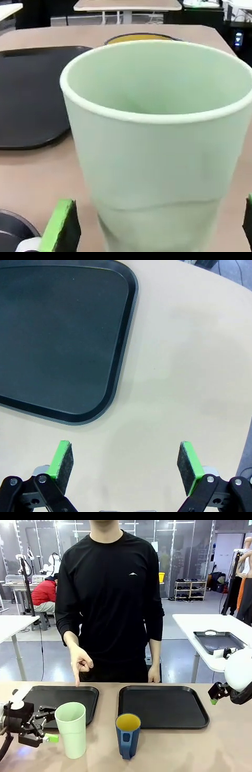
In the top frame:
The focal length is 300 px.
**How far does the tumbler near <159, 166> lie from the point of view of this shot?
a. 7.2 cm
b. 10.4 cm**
b

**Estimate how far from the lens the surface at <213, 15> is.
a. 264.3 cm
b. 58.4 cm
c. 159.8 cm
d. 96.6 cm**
c

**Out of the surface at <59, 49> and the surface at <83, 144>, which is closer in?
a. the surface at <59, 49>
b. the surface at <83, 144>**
b

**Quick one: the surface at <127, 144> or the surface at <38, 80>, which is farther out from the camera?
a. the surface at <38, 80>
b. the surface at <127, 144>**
a

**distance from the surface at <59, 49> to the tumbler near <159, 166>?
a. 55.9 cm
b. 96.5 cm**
a

